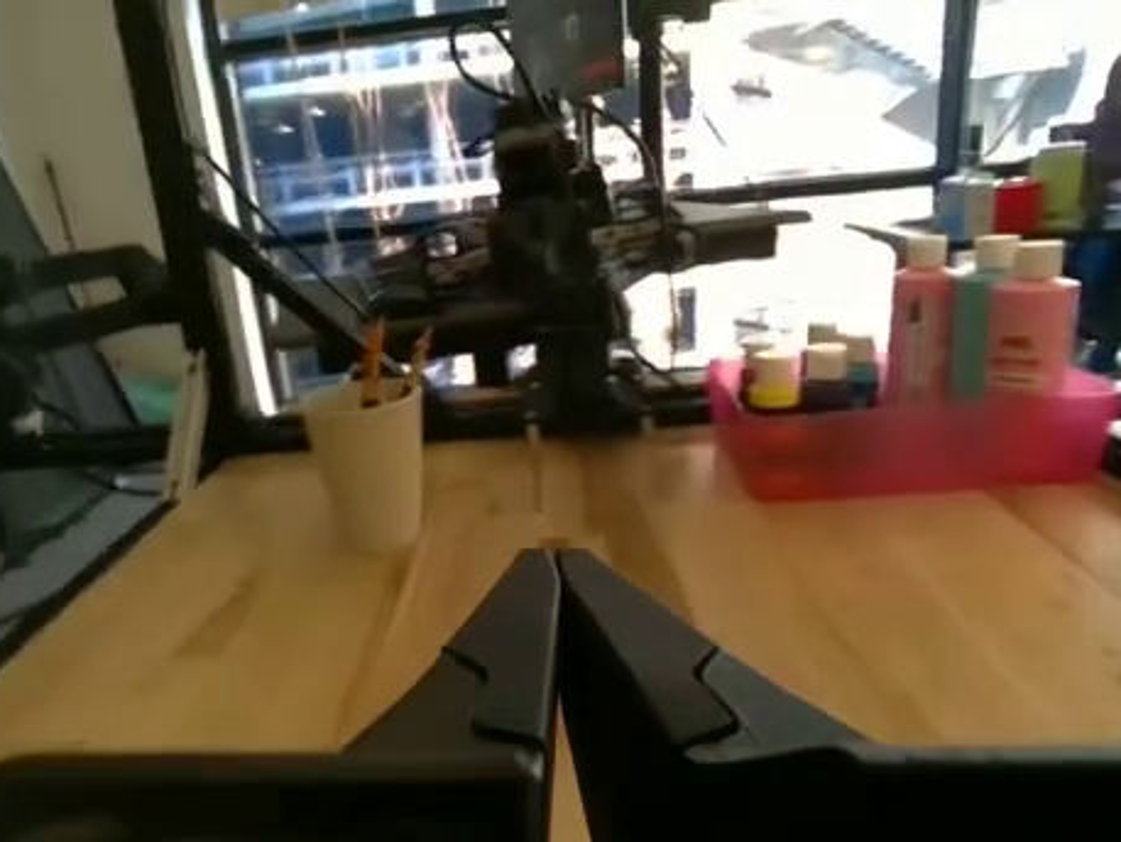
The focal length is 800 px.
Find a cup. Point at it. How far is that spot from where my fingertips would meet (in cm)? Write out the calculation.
Where the fingertips would meet: pixel (569, 577), depth: about 10.9 cm
Cup: pixel (370, 461), depth: about 52.8 cm
Ahead = object depth - fingertip depth = 52.8 - 10.9 = 41.9 cm
Right of the fingertips: about -9.1 cm
Down from the fingertips: about -0.5 cm
Straight-line distance = sqrt(ahead^2 + right^2 + down^2) = sqrt(41.9^2 + (-9.1)^2 + (-0.5)^2) = 42.9 cm
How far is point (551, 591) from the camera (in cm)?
8.9
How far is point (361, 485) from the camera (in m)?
0.53
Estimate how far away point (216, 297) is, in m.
0.74
